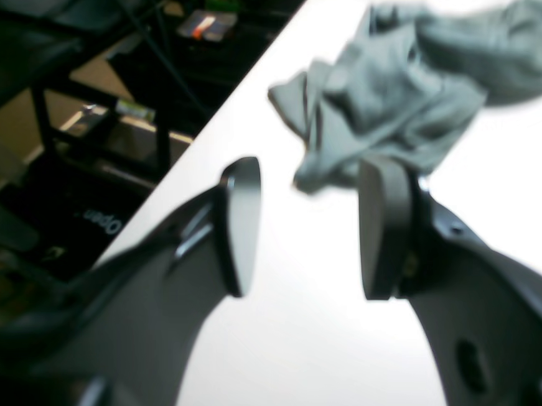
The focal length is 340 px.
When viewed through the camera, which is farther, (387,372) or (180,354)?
(387,372)

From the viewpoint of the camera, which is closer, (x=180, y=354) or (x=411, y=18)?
(x=180, y=354)

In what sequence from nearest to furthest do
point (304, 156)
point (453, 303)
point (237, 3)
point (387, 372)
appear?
point (453, 303)
point (387, 372)
point (304, 156)
point (237, 3)

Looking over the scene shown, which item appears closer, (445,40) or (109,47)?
(445,40)

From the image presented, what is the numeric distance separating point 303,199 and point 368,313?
12.7cm

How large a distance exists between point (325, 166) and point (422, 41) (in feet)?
0.540

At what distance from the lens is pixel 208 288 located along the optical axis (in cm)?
9.8

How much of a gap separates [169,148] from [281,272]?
0.547m

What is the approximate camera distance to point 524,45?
31.9 cm

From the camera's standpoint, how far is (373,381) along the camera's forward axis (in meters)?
0.245

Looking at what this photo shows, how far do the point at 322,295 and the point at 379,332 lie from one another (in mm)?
55

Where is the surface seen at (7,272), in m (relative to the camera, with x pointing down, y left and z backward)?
(0.251, 0.947, -1.349)

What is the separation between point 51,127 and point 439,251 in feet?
3.654

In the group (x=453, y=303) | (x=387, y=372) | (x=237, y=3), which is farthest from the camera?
(x=237, y=3)

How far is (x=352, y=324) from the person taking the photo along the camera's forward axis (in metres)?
0.269

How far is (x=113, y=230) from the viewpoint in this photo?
932 mm

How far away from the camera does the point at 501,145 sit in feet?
1.042

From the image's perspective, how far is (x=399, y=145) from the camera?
0.317m

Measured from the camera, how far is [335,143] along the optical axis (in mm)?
327

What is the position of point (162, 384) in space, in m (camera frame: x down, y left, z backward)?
(0.039, 0.023, -0.077)

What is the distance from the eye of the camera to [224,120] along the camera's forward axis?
0.439m

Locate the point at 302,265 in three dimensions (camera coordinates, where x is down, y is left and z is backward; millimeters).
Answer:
(57, -29, -307)

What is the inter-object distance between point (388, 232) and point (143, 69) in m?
1.016
